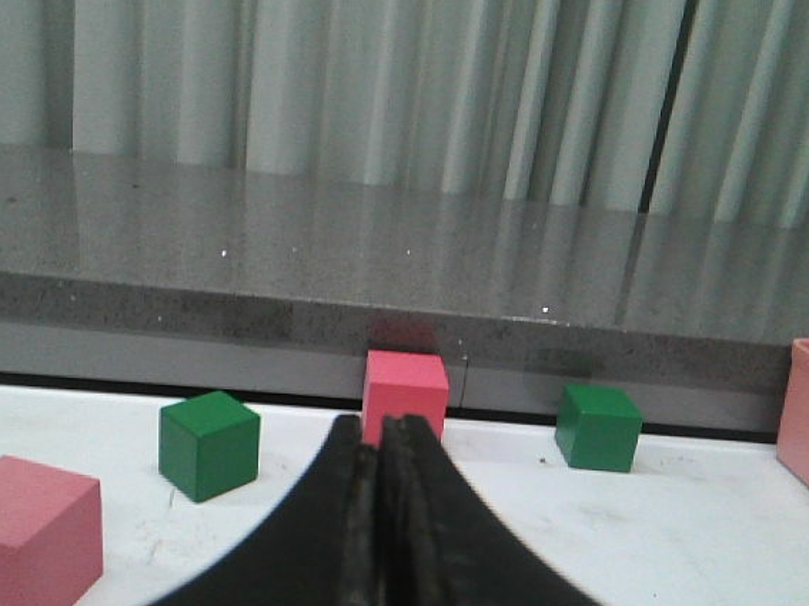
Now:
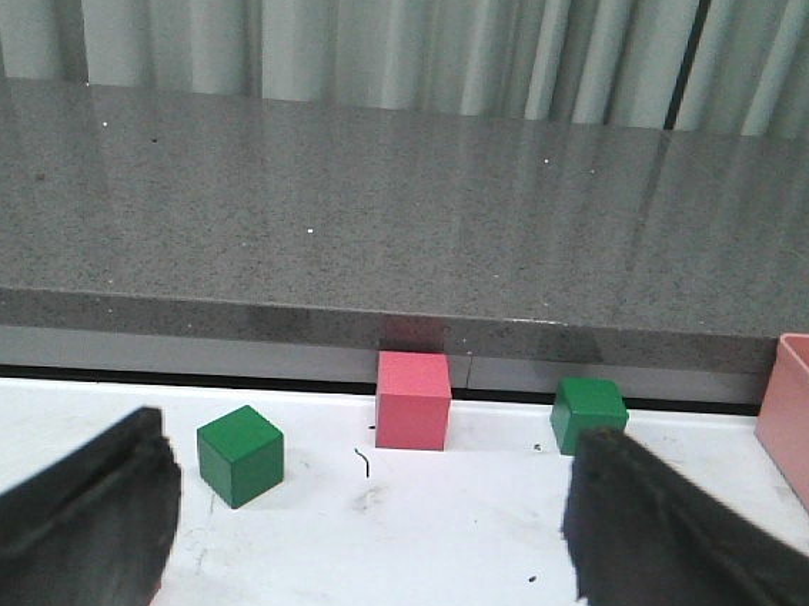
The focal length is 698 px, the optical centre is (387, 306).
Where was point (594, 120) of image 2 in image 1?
[571, 203]
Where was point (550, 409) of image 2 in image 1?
[552, 430]
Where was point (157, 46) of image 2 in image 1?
[144, 118]
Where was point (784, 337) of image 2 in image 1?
[797, 341]
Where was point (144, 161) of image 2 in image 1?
[122, 197]
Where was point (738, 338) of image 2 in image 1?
[750, 345]
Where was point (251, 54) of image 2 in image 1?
[237, 131]
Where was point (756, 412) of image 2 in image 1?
[773, 437]
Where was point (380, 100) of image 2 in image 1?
[362, 177]
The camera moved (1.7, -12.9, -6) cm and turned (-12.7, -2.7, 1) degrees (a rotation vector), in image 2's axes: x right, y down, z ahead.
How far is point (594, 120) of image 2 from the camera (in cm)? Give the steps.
Match in image 1: (571, 203)
Lens distortion: small
Without the rotation = (571, 203) rotated by (12.7, 2.7, -1) degrees = (616, 30)
Shift in y = 30 - 120 = -90 px
Pixels from centre = 30 - 306 = -276 px
Depth = (focal length * move down - pixels from centre * move ahead) / shift = (698 * (-12.9) - (-276) * (-6)) / (-90) = (-9004.2 - 1656) / (-90) = -10660.2 / (-90) = 118.4 cm
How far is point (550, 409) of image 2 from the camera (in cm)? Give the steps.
Match in image 1: (552, 430)
Lens distortion: small
Without the rotation = (552, 430) rotated by (12.7, 2.7, -1) degrees = (585, 271)
Shift in y = 271 - 409 = -138 px
Pixels from centre = 271 - 306 = -35 px
Depth = (focal length * move down - pixels from centre * move ahead) / shift = (698 * (-12.9) - (-35) * (-6)) / (-138) = (-9004.2 - 210) / (-138) = -9214.2 / (-138) = 66.8 cm
